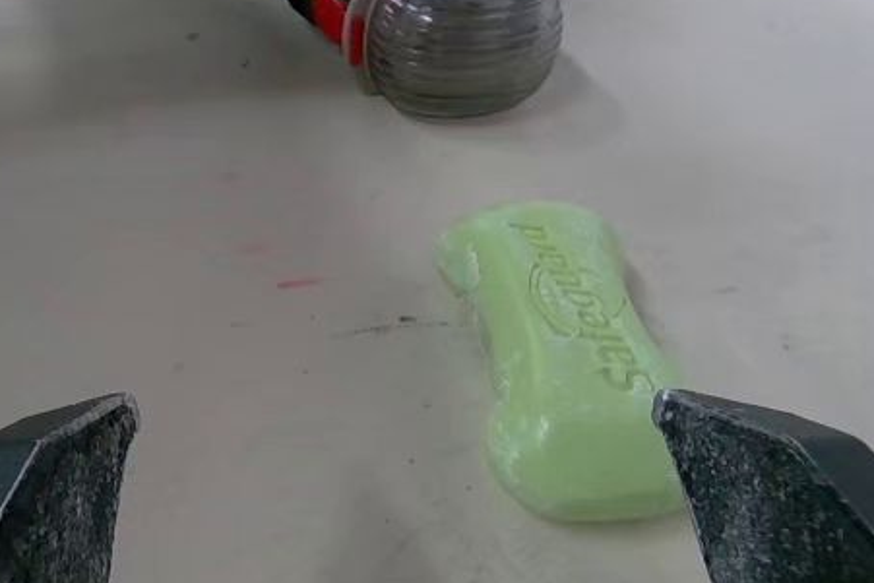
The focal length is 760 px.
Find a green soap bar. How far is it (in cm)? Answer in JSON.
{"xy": [576, 446], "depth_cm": 15.3}
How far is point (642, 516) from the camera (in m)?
0.155
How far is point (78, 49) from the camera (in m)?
0.297
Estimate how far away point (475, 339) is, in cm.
19.7
